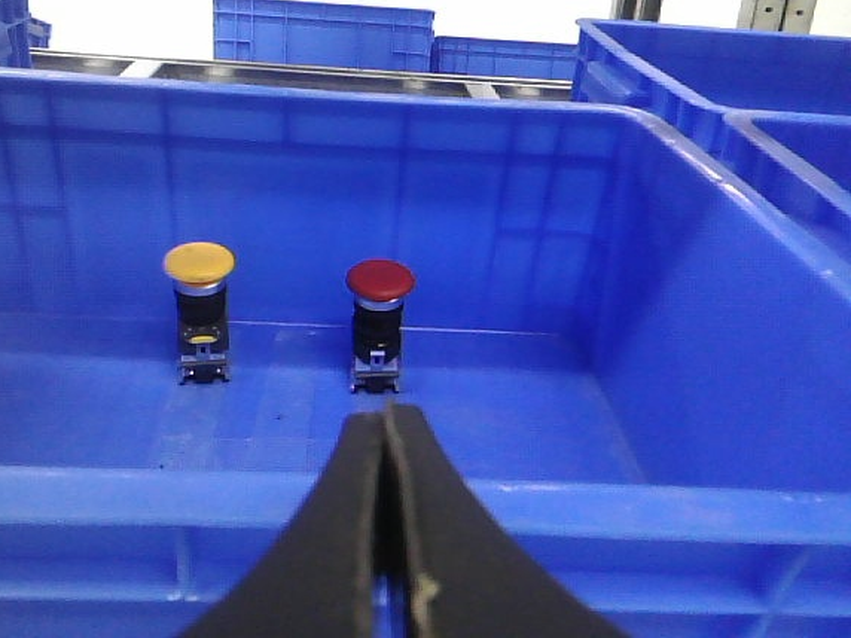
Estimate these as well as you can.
The dark red button at <380, 280> is fixed in place; which horizontal direction should the yellow button at <198, 262> be shifted to reach it?
Answer:
right
Thinking about the button-filled bright-blue plastic crate at <253, 29>, would the dark red button at <380, 280> need to go farther away from the camera or closer to the camera to end up in the same spot?
Answer:
farther
If the robot picked up the yellow button at <198, 262> and set it down at the button-filled bright-blue plastic crate at <253, 29>, would the object move farther from the camera or closer to the camera?
Answer:
farther
Would the yellow button at <198, 262> be narrow enough to fit between fingers spread 2 in apart? True or false?
Answer:
true
Direction in the image for moving the yellow button at <198, 262> to the button-filled bright-blue plastic crate at <253, 29>? Answer up or down.
Answer:
up
is the button-filled bright-blue plastic crate at <253, 29> down or up from the dark red button at <380, 280> in the photo? one word answer
Answer:
up
